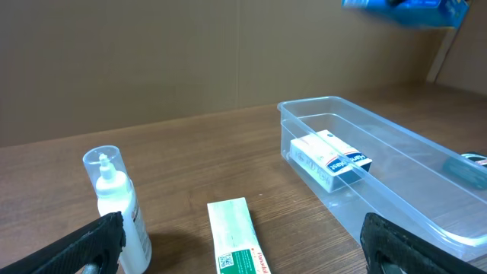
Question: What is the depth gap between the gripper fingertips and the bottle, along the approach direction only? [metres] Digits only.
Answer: 0.107

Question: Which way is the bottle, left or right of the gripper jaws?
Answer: left

